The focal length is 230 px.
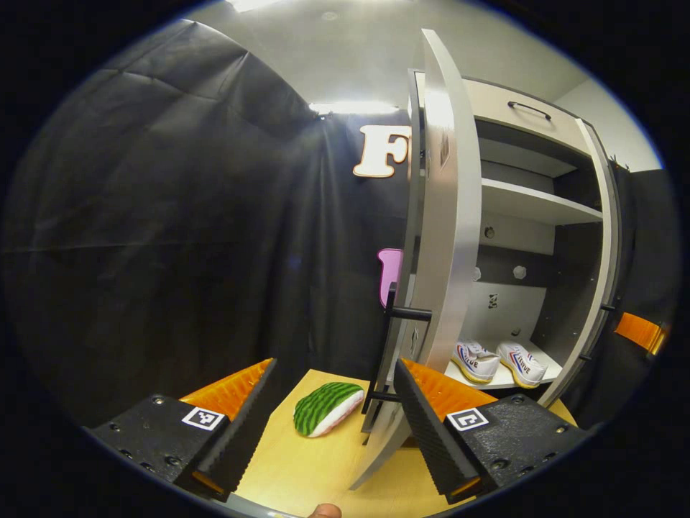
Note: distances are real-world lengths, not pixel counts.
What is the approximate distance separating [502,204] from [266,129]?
2.021ft

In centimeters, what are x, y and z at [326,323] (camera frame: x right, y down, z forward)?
(-7.1, 28.6, 86.6)

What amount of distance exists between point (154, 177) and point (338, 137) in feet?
2.402

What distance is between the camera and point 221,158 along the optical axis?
39.3 centimetres

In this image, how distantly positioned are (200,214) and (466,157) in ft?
1.466

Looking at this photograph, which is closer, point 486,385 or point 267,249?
point 486,385

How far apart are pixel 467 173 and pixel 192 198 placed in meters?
0.441

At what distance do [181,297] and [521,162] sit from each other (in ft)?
2.833

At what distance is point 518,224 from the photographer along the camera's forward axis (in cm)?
47.5

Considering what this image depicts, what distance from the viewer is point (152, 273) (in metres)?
0.295

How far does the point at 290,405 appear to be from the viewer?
1.729 feet

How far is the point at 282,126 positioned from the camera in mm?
563

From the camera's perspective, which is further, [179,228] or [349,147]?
[349,147]

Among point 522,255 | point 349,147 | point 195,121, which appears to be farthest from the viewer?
point 349,147

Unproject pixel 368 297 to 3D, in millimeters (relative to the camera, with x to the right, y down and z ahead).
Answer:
(86, 160, 827)

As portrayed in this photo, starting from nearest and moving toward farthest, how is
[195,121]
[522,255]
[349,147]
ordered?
[195,121] → [522,255] → [349,147]

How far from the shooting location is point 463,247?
0.121m

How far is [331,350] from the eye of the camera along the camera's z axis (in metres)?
0.834

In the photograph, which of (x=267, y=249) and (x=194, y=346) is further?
(x=267, y=249)

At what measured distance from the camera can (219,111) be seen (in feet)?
1.117

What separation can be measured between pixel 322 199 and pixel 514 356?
83.9cm

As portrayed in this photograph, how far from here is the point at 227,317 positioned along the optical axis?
49.5 cm

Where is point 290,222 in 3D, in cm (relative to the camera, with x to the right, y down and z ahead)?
(-17.8, -13.6, 73.4)
